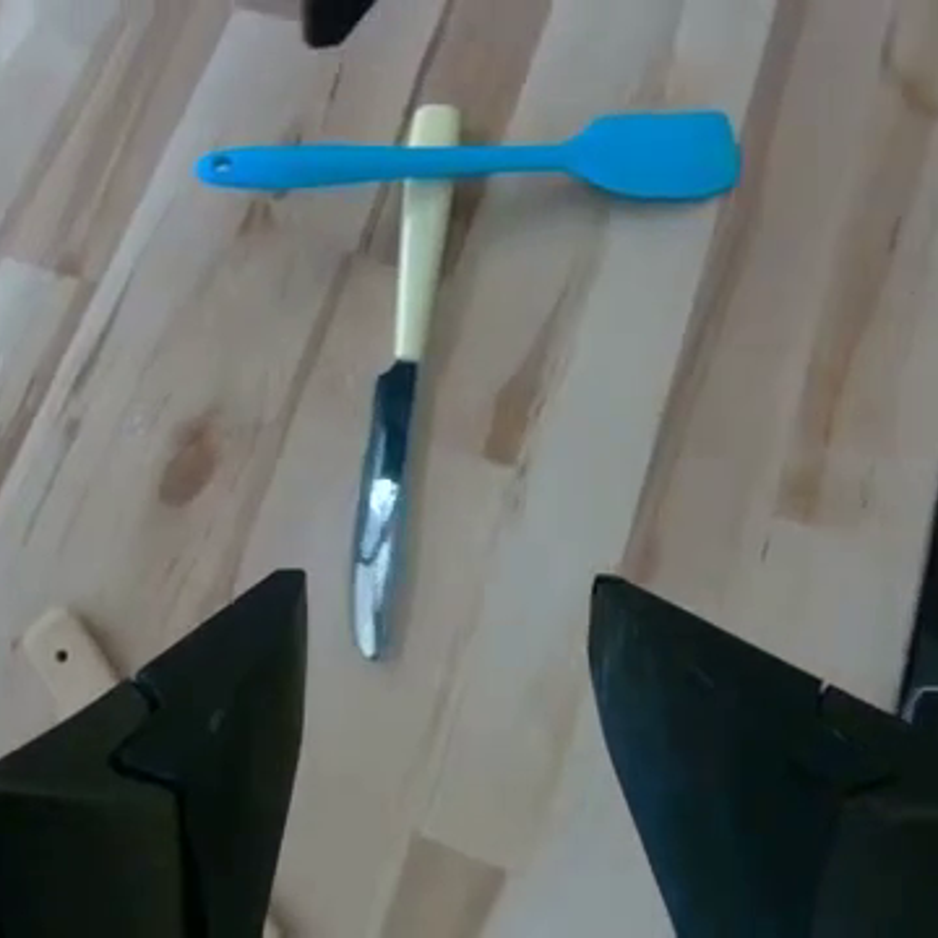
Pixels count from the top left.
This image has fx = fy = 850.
The lateral move that lines the hand up with the blue spatula near (647, 155) is 9.9 centimetres to the right.
The gap between the jaw tips and the wooden handle near (426, 204) is about 24.7 centimetres.
Relative to where the jaws point in the wrist view, the blue spatula near (647, 155) is 6.1 centimetres up.
